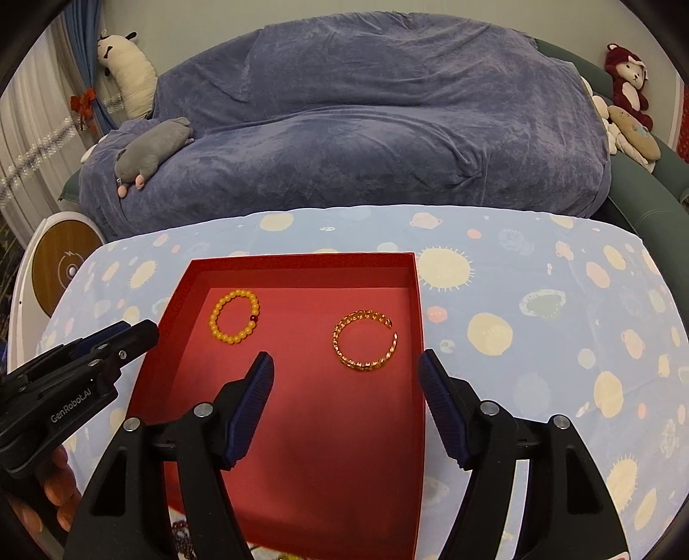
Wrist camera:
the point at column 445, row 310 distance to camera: 247 millimetres
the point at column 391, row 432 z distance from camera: 182 millimetres
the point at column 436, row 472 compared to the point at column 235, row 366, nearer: The point at column 436, row 472
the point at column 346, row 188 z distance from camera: 742 millimetres
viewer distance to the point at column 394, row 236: 321 millimetres
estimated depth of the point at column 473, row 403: 79 millimetres
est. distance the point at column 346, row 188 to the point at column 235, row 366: 638 millimetres
